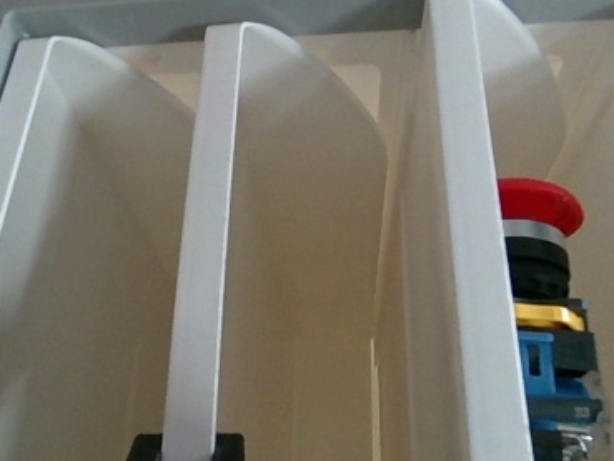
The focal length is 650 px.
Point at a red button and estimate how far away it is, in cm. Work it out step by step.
Pixel: (528, 200)
Edge pixels: (535, 220), (546, 181)
Apparent span = √((546 - 535)² + (220 - 181)²) = 41 px
Real span ≈ 1.1 cm
Depth = focal length · real span / apparent span = 650 · 1.1 / 41 = 17.4 cm
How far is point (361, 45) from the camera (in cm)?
21.3
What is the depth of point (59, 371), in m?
0.221
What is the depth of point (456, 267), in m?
0.145
